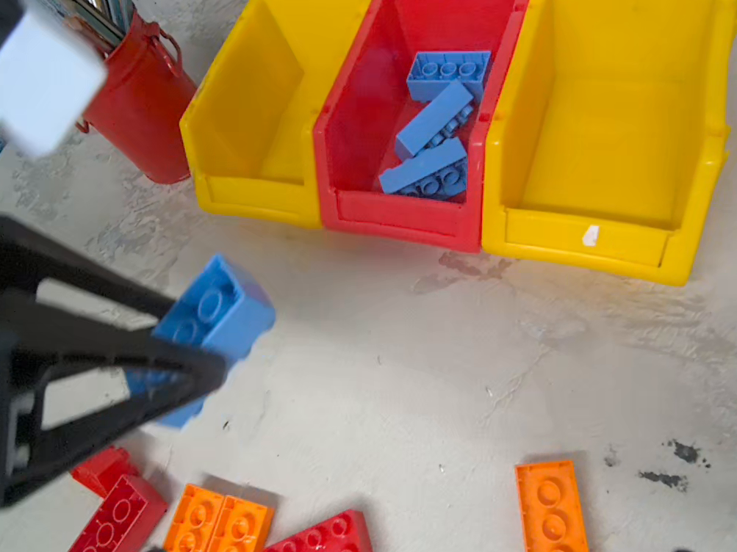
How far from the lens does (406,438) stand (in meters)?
0.308

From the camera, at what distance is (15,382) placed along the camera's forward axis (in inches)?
6.06

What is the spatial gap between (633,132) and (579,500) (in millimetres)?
239

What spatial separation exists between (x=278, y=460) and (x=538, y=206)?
9.48 inches

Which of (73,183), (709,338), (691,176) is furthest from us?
(73,183)

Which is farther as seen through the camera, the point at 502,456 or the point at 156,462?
the point at 156,462

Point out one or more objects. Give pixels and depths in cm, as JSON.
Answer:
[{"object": "red bin", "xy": [402, 228], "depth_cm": 33.8}, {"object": "desk", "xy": [484, 370], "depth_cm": 30.9}]

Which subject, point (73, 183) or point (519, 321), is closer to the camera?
point (519, 321)

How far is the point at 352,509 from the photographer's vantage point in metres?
0.288

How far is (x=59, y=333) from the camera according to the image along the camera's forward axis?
16.2cm

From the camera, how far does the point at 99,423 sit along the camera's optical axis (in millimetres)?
188

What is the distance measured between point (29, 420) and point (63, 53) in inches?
4.21

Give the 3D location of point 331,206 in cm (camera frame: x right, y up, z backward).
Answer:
(-2.4, 4.5, -35.8)

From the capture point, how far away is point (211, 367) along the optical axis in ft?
0.666

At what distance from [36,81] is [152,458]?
30.0 cm

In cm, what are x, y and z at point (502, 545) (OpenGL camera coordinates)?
(7.5, -14.1, -26.1)

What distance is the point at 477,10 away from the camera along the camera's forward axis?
37.0 cm

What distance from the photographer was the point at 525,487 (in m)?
0.263
